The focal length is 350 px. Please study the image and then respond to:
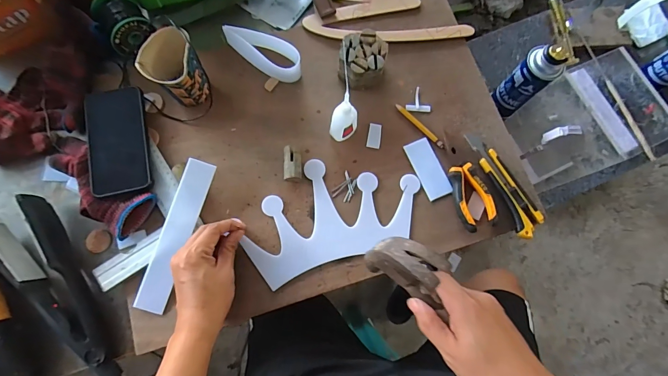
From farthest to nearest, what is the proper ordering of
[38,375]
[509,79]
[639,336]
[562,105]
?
[639,336] > [509,79] > [562,105] > [38,375]

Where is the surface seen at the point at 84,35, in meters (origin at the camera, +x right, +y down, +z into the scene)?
(-0.378, -0.231, 0.523)

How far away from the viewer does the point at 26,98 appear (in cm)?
54.5

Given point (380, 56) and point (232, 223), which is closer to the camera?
point (232, 223)

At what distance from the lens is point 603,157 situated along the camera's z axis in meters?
0.531

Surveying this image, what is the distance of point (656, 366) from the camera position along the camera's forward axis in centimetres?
116.3

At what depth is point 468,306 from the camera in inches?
12.79

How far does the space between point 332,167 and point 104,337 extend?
383 mm

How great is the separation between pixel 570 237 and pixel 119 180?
1.412 m

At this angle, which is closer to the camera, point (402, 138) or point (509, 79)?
point (402, 138)

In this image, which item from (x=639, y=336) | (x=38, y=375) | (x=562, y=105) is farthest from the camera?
(x=639, y=336)

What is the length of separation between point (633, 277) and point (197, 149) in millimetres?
1518

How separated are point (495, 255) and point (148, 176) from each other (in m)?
1.165

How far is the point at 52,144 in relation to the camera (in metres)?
0.521

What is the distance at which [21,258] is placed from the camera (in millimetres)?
474

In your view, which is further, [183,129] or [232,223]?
[183,129]

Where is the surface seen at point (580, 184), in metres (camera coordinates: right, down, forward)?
(0.513, -0.007, 0.718)

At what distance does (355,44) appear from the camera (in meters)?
0.514

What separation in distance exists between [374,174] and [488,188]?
6.59 inches

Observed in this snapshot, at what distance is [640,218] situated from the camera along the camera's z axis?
4.210 feet

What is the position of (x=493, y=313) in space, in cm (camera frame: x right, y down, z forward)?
(15.3, 12.0, 33.2)

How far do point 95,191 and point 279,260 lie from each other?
270mm

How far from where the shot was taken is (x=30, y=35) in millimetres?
561
